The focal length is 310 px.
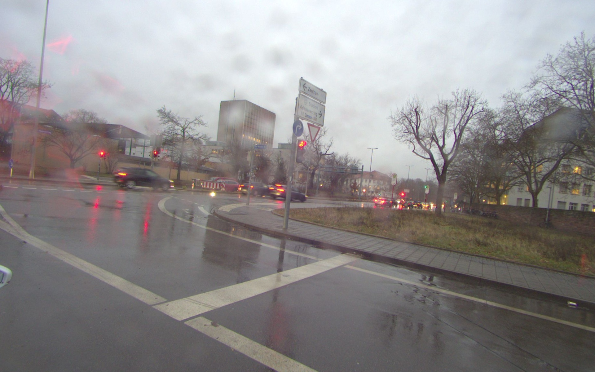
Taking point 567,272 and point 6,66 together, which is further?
point 6,66

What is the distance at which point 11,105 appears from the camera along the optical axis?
10031 millimetres

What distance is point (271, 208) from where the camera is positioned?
17.9 meters

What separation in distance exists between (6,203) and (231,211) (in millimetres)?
8034

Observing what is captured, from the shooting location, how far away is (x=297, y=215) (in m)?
14.8

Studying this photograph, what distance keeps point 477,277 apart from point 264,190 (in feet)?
85.3

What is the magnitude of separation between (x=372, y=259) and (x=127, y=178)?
19.5 metres

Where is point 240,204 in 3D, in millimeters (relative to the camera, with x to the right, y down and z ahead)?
(-3452, 586, 18241)

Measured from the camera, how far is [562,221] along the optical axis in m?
33.3

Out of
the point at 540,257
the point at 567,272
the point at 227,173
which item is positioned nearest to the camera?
the point at 567,272

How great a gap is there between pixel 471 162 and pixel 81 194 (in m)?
52.1

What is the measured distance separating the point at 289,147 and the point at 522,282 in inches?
306

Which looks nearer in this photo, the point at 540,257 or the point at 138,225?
the point at 138,225

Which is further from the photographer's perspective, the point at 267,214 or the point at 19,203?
the point at 267,214

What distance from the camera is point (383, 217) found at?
1653 centimetres

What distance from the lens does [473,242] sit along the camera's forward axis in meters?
11.2

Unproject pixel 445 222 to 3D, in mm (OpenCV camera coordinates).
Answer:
(9430, 1710, 19607)

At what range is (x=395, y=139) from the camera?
24.9m

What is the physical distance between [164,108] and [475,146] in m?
49.0

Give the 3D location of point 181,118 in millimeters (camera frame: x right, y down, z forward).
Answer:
(-21303, -13208, 55497)

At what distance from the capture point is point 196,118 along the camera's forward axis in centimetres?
5415

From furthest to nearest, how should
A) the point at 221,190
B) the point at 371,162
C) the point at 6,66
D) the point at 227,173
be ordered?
the point at 227,173, the point at 371,162, the point at 221,190, the point at 6,66

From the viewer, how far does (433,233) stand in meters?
12.0
